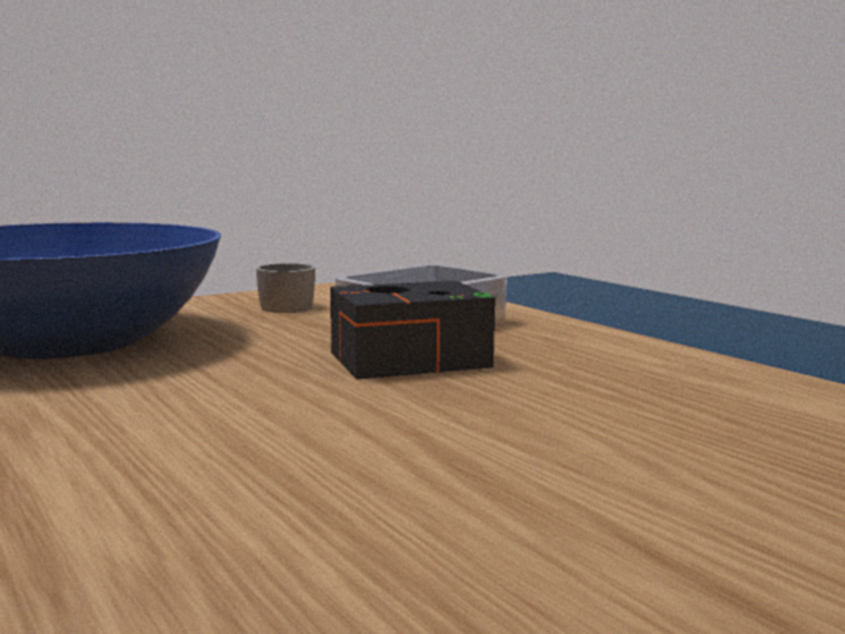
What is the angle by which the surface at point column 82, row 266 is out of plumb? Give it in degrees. 18
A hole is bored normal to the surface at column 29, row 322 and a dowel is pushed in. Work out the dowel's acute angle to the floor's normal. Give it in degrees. 53
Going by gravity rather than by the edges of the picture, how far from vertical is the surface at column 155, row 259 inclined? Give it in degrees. 18
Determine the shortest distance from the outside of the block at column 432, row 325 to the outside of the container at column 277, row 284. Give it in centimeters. 11.8
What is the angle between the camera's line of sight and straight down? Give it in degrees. 78
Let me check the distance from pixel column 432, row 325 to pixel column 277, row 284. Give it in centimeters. 18.5
